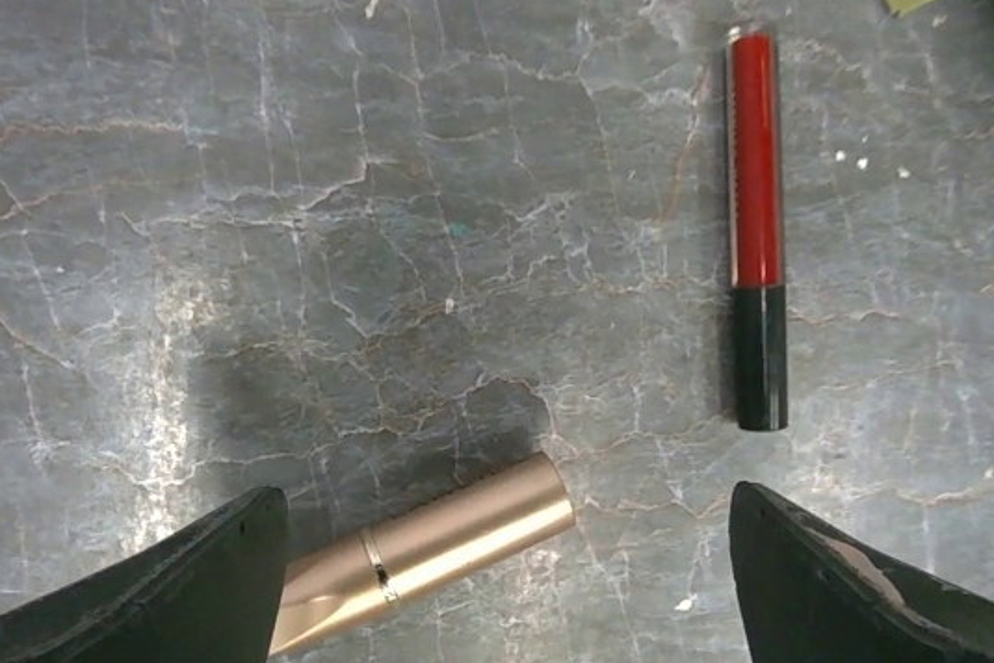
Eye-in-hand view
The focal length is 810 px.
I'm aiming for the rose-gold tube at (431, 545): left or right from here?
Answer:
left
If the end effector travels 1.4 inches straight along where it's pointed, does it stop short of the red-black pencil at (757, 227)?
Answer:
yes
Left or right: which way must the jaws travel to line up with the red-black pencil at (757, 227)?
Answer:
right
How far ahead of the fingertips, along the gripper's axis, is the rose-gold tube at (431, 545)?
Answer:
roughly 0.6 inches
